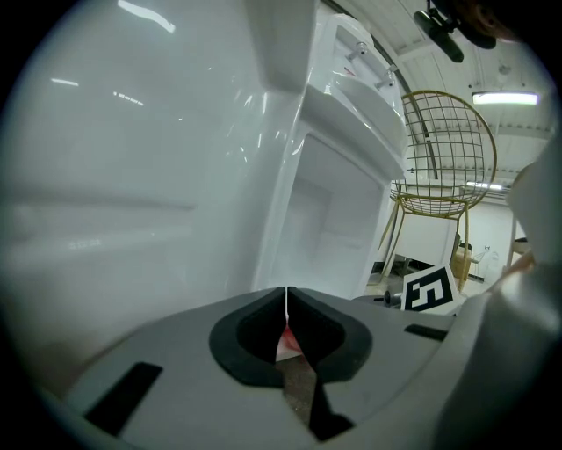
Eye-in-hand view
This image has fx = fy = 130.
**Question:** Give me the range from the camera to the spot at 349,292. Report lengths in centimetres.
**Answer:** 28.5cm.

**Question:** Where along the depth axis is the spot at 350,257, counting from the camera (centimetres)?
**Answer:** 30.9cm.

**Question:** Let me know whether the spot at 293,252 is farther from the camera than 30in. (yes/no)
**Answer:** No.

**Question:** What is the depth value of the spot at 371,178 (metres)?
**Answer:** 0.247m.

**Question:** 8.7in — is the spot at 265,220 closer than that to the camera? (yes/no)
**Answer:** Yes.

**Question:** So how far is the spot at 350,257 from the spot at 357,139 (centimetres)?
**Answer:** 26.6cm.

